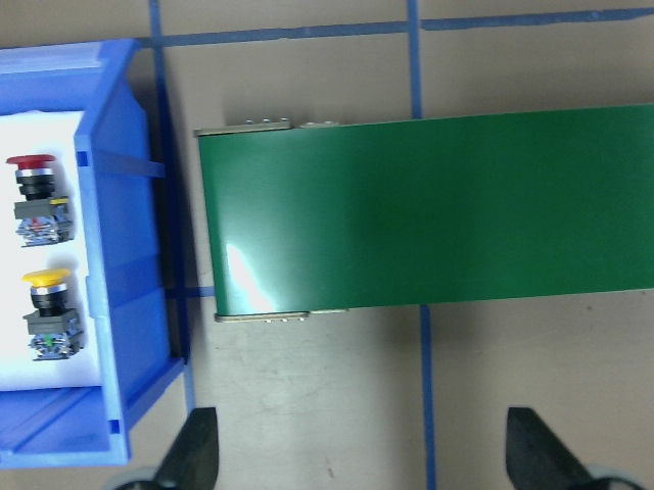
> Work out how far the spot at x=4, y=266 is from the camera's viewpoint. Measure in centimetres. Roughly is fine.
Approximately 44 centimetres.
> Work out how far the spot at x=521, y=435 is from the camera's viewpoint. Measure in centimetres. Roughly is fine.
Approximately 13 centimetres.
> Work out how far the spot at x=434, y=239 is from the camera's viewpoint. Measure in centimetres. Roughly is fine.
Approximately 39 centimetres.
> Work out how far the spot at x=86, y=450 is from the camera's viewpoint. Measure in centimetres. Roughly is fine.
Approximately 34 centimetres.
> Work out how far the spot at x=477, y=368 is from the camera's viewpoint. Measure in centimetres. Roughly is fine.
Approximately 47 centimetres.
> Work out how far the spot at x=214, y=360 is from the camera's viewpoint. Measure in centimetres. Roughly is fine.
Approximately 48 centimetres.
